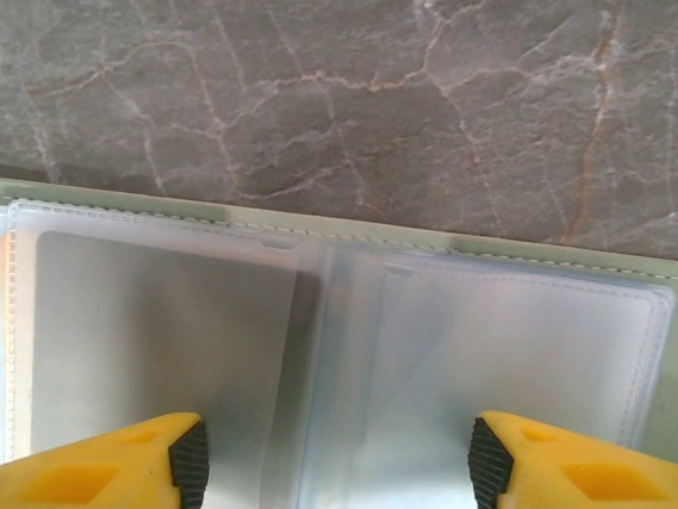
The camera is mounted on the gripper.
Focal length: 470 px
Input: What's the camera's distance to the grey marble-look table at 368,82?
Output: It's 8.6 cm away.
Input: Straight-line distance, the grey marble-look table at 368,82 to the open card holder at 308,218?
Output: I get 2.8 cm.
Input: What depth would a depth sensor at the camera report for the open card holder at 308,218?
Output: The camera is 9.1 cm from the open card holder at 308,218.
Input: Q: distance between the spot at 395,269 and the spot at 94,216?
Output: About 6.0 cm apart.
